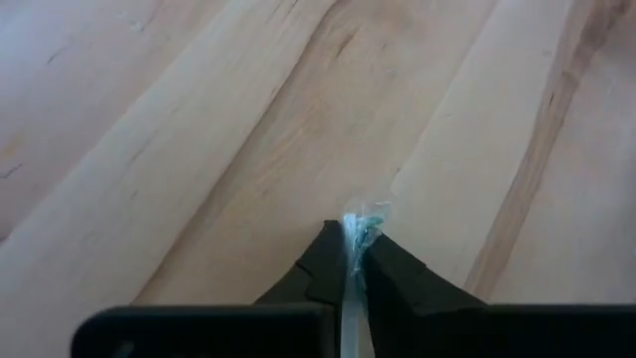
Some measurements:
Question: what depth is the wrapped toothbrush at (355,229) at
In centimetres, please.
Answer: About 9.9 centimetres.

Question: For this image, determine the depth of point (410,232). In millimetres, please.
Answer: About 111 millimetres.

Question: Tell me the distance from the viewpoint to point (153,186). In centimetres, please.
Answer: I'd estimate 9.4 centimetres.

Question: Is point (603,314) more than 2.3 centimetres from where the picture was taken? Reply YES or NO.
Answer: YES

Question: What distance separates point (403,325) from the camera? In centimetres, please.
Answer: I'd say 6.1 centimetres.

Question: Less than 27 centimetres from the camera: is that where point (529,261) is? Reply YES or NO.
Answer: YES

